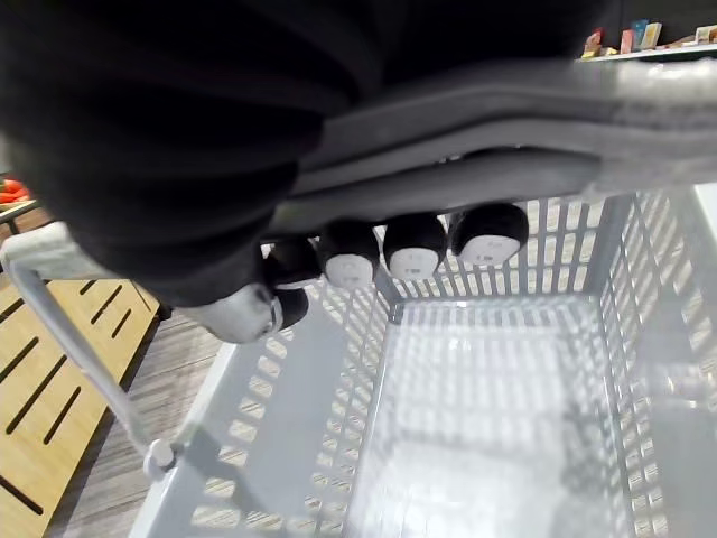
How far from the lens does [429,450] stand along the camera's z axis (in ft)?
0.979

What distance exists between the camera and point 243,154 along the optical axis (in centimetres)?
5.4

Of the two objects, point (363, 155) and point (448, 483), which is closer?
point (363, 155)

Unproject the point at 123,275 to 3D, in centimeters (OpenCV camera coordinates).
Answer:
(-4.3, -0.1, 6.5)

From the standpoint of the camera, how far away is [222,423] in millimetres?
186

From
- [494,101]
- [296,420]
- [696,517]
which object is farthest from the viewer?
[296,420]

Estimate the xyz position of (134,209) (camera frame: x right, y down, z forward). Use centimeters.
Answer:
(-3.4, -1.1, 5.3)

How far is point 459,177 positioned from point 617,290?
25.3cm

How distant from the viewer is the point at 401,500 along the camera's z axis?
28.2cm

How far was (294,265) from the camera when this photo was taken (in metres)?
0.095

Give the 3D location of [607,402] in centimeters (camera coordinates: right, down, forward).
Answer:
(20.8, 9.7, 27.1)

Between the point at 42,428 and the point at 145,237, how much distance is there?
1266 millimetres

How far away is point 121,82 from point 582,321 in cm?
37.4

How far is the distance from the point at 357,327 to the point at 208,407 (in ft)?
0.550

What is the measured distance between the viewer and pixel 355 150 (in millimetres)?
70

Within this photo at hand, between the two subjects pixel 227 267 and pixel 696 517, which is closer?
pixel 227 267

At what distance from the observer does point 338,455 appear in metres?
0.280

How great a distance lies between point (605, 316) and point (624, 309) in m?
0.074

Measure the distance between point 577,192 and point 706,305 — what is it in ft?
0.419

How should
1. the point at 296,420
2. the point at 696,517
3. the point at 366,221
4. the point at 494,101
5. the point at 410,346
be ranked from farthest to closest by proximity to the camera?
the point at 410,346, the point at 296,420, the point at 696,517, the point at 366,221, the point at 494,101

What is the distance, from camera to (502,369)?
1.028 ft

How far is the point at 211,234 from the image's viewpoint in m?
0.061

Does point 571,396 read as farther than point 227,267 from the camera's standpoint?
Yes
